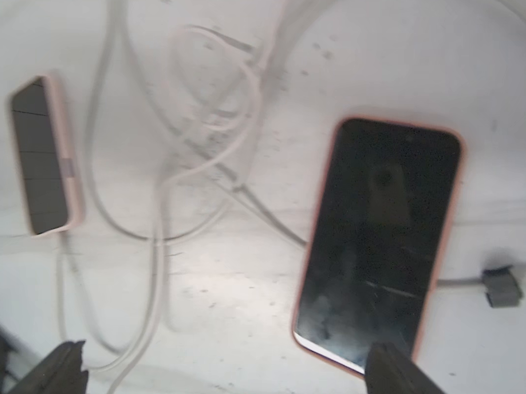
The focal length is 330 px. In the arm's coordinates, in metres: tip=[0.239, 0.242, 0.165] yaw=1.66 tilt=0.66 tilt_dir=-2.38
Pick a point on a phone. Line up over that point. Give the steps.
Phone: at (386, 204)
Where the gripper would land: (319, 261)
Offset right in the image ≈ 0.040 m
Offset up in the image ≈ 0.037 m
Image right, in the arm's axes = (cos(yaw), sin(yaw)) = (cos(1.66), sin(1.66)) = (-0.089, 0.996)
Image up, in the arm's axes = (-sin(yaw), cos(yaw)) = (-0.996, -0.089)
Move = offset right × image right + offset up × image up = 0.040 × (-0.089, 0.996) + 0.037 × (-0.996, -0.089) = (-0.040, 0.037) m
Goal = tip + move = (0.239, 0.242) + (-0.040, 0.037) = (0.199, 0.279) m
Distance to move = √((-0.040)² + 0.037²) = 0.054 m
Lined up to begin with (within 0.02 m)? 0.054 ≥ 0.02, so no
